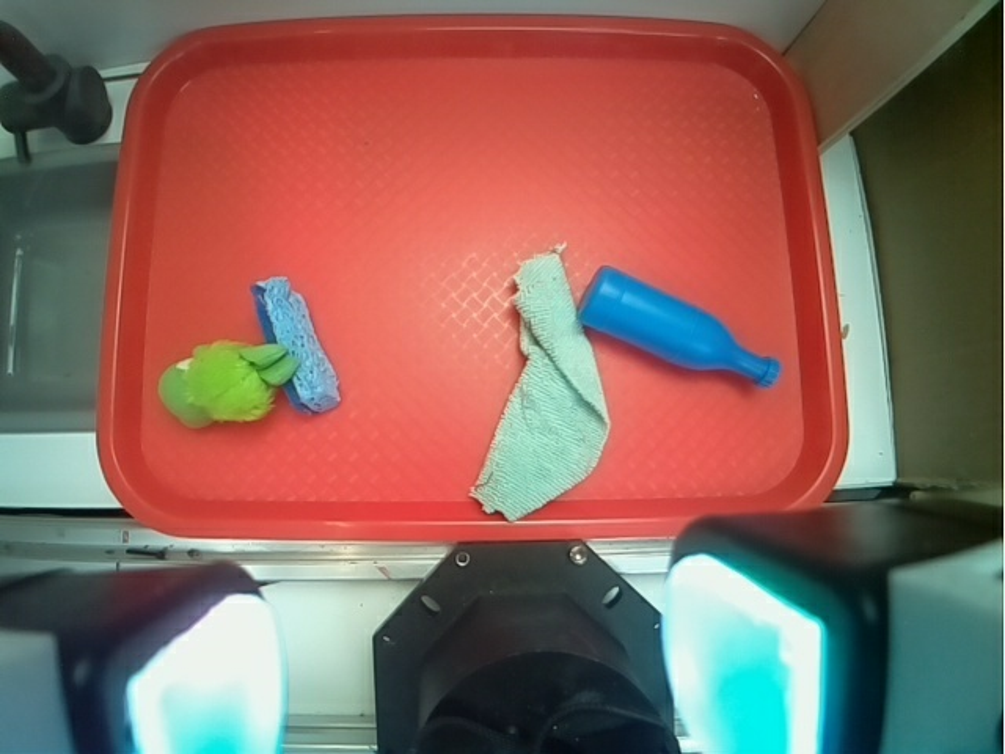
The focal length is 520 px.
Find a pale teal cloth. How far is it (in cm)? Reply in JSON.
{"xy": [550, 395], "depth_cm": 27.7}
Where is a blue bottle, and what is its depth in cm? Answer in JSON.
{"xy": [676, 329], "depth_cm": 26.8}
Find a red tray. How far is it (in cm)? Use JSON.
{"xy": [473, 95], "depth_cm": 30.1}
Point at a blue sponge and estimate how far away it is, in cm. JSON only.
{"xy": [296, 344], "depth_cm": 25.9}
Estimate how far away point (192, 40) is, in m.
0.293
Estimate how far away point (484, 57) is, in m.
0.303
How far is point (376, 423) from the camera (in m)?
0.285
